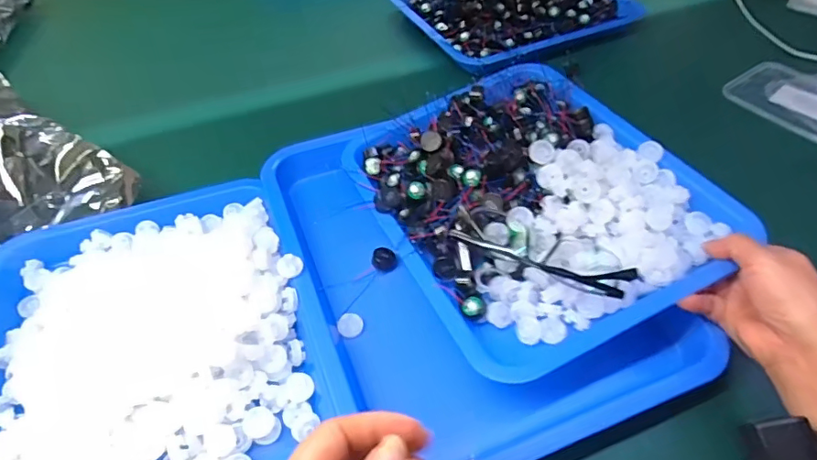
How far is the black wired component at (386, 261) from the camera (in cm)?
47.1
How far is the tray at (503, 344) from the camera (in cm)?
46.7
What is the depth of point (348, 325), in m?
0.43
